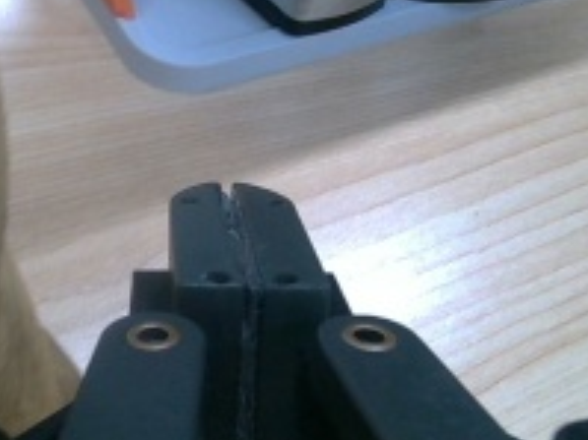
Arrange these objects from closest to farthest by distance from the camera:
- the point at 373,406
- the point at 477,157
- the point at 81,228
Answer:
the point at 373,406
the point at 81,228
the point at 477,157

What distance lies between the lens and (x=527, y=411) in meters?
0.186

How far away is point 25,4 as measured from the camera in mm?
227

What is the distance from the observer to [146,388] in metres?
0.066

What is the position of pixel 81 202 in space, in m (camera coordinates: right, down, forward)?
(-0.064, -0.005, 0.184)

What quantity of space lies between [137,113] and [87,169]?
0.030 meters

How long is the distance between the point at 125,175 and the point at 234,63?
0.059 meters

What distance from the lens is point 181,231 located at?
99 mm

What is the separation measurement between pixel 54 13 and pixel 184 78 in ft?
0.193

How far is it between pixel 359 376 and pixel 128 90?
169 mm

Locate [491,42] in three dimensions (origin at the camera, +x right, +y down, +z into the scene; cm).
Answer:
(7.9, -7.3, 28.5)

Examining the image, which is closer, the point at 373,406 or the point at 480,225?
the point at 373,406

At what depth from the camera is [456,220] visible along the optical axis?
221 mm

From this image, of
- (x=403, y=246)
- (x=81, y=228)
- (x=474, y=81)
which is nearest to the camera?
(x=81, y=228)

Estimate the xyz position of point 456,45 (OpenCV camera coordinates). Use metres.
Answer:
(0.063, -0.070, 0.277)

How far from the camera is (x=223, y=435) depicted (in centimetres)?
8.6

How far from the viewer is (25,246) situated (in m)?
0.170

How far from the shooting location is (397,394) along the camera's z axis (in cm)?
6.9

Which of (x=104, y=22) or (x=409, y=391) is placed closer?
(x=409, y=391)

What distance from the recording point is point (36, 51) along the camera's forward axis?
0.214 m

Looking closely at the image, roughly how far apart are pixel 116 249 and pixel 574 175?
0.166 meters

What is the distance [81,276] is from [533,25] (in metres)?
0.228

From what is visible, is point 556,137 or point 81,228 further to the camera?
point 556,137
